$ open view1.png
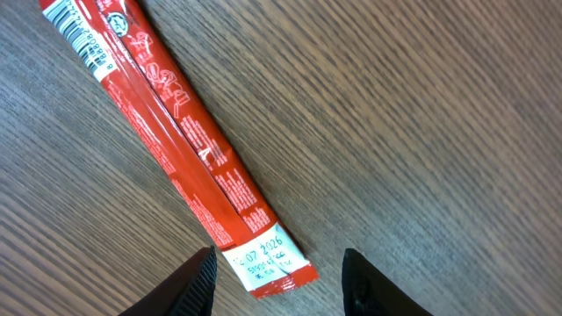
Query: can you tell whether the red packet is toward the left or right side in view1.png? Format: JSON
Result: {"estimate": "left"}
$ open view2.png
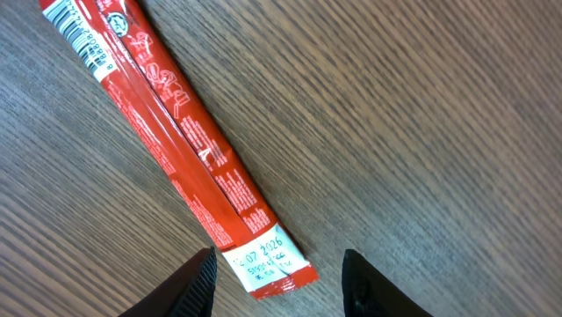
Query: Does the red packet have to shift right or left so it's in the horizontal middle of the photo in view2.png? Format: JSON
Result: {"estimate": "right"}
